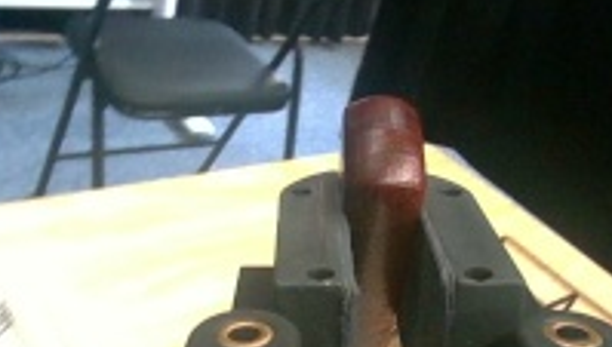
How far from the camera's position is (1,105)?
1.874 m

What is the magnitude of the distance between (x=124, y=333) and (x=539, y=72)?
1.347 metres

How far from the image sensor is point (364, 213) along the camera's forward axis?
0.305 feet

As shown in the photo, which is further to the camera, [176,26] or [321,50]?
[321,50]

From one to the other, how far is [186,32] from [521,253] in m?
0.983

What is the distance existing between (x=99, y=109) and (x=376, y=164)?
1147 millimetres

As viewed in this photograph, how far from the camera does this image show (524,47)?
1.600 meters

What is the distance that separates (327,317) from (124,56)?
1258mm

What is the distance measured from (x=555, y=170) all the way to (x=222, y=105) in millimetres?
817

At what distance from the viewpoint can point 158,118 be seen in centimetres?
120.1

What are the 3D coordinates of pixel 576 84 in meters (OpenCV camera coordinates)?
(0.607, -0.199, 1.503)

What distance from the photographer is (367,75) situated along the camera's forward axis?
5.586 ft

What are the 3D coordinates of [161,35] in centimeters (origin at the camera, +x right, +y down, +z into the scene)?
(-29.8, -28.5, 140.0)

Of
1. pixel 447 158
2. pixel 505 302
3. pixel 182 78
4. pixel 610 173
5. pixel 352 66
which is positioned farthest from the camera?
pixel 352 66

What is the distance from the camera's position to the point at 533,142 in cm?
160.8

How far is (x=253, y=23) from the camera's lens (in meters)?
2.595

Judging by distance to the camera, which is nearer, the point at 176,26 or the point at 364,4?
the point at 176,26

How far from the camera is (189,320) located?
0.485 metres

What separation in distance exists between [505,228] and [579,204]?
36.30 inches

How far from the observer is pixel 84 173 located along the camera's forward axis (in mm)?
1626

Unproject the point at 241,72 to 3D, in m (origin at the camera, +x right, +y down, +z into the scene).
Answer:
(-0.127, -0.200, 1.338)

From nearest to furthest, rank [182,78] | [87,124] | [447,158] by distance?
[447,158]
[182,78]
[87,124]

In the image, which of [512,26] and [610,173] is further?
[512,26]
